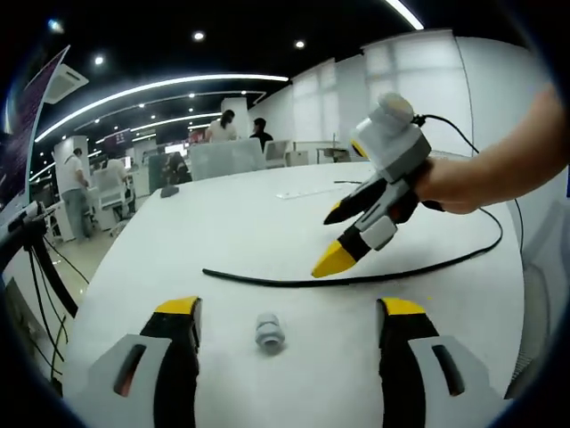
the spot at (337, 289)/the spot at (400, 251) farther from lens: spot at (400, 251)
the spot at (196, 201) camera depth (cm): 55.7
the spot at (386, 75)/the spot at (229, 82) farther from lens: spot at (229, 82)
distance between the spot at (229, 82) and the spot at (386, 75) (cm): 420.5
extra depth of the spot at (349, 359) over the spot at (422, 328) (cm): 5.2
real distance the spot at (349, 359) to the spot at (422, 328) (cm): 8.1
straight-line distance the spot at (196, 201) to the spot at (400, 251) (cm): 57.0
